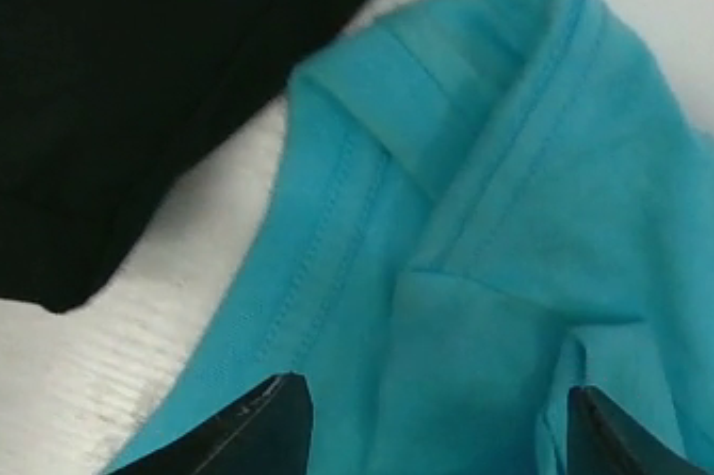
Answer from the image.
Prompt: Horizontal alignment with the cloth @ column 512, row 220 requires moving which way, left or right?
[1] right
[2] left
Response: [1]

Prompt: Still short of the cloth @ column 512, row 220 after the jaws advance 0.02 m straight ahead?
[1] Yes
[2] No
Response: [1]

